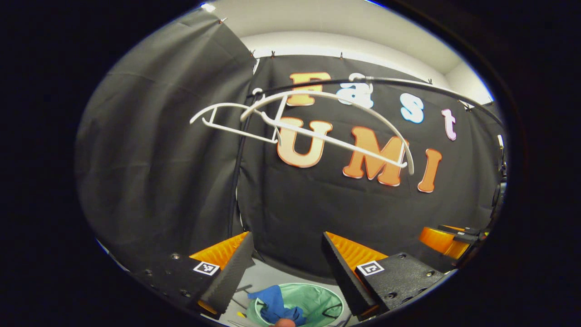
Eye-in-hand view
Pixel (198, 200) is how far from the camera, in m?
0.675 meters or so.

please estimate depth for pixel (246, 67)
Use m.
The depth is 0.793 meters.

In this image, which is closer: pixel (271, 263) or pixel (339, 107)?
Pixel (339, 107) sits closer.

